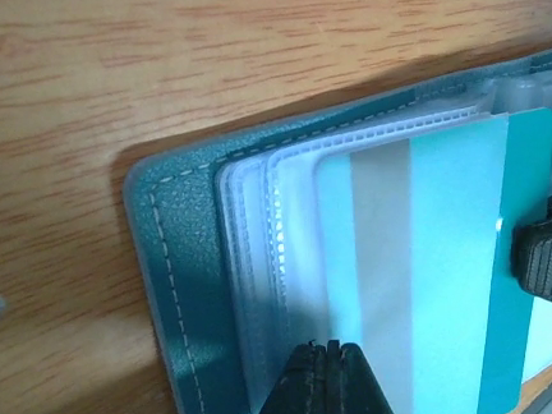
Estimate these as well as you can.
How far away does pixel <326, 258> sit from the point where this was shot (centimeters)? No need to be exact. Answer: 9 centimeters.
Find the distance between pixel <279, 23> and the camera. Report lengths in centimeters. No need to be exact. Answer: 8 centimeters.
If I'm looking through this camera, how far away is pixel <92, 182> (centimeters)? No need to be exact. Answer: 7 centimeters.
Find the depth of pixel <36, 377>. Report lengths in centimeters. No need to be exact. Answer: 8 centimeters.
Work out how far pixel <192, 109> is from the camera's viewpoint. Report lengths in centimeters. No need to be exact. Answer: 7 centimeters.
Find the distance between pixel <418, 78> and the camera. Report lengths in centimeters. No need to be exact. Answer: 10 centimeters.
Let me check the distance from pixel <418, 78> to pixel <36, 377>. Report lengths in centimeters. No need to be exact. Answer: 9 centimeters.
